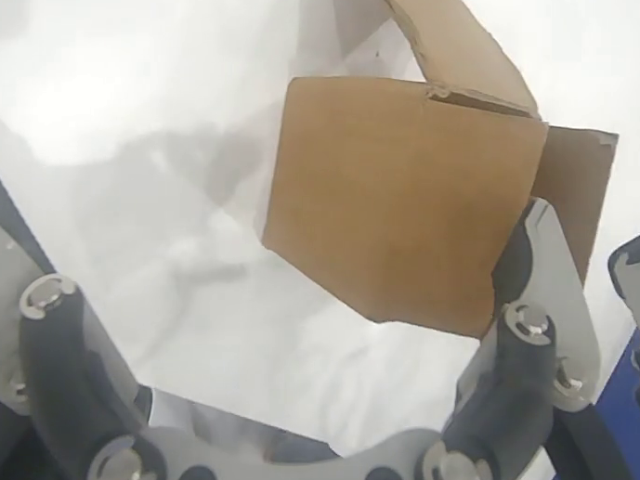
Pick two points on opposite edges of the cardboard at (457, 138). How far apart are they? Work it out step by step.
Physical span ~ 12.9 cm
Endpoints: (291, 83), (604, 188)
Apparent span = sqrt((604 - 291)**2 + (188 - 83)**2) = 330 px
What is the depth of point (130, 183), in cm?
17.7
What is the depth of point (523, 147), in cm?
12.3
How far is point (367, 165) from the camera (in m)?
0.155
